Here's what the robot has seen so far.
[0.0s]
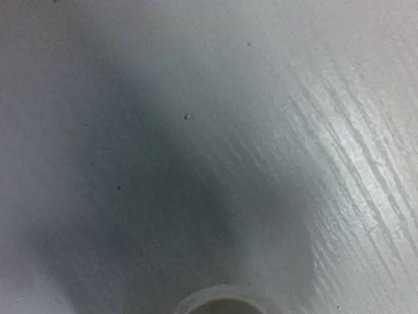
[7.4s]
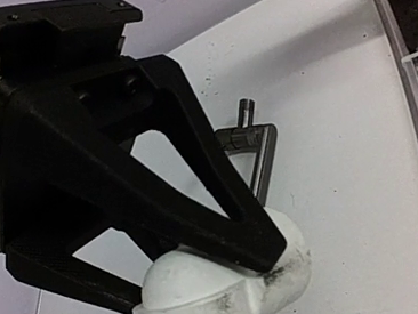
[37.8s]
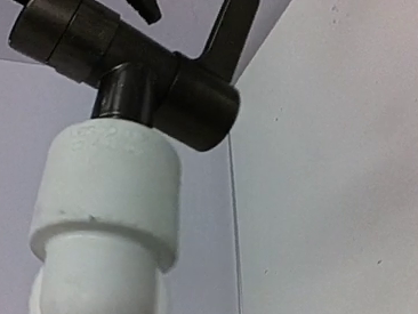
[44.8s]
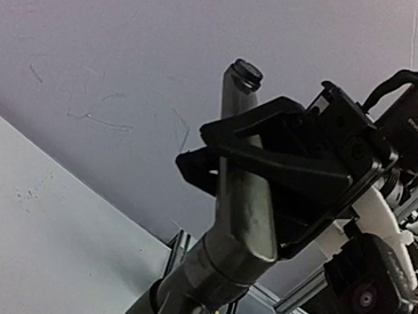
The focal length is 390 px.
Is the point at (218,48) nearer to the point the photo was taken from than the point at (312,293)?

Yes

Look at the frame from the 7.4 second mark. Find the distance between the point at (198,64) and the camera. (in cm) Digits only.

66.9

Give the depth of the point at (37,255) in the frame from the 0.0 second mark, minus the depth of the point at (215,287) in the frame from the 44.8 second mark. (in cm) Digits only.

-2.3

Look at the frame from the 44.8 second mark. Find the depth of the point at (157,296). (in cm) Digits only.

15.6

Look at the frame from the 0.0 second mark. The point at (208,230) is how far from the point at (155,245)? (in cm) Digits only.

1.6

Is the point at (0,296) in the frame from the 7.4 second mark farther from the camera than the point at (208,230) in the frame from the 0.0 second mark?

Yes

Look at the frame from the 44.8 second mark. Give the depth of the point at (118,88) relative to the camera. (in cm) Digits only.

71.7

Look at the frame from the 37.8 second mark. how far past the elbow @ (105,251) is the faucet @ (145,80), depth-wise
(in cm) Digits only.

4.0

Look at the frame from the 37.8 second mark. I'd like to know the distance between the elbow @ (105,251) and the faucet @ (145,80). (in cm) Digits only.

6.0

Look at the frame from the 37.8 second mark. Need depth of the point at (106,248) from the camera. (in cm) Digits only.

8.0

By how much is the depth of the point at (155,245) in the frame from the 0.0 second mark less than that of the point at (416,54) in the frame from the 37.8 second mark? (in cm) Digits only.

28.6

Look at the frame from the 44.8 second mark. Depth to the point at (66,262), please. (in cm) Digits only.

56.7

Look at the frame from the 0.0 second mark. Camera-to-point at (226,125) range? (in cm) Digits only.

10.0

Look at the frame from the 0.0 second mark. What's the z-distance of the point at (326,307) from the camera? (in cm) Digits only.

11.4

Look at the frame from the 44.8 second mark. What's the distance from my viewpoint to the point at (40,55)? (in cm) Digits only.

70.2

